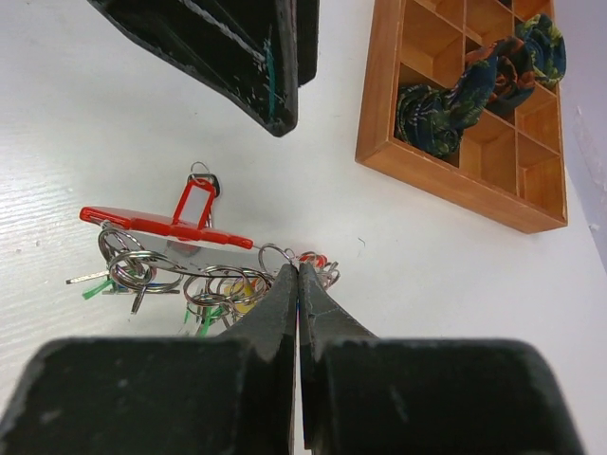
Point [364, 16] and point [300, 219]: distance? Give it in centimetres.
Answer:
Approximately 24.9 centimetres.
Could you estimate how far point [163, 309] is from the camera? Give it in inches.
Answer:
Close to 9.8 inches.
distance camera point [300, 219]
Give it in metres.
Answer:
Its depth is about 0.312 metres.
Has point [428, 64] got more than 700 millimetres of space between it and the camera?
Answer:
no
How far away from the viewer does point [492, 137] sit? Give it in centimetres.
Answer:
It's roughly 41.7 centimetres from the lens.
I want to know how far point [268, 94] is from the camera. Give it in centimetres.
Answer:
Looks like 14.3 centimetres.
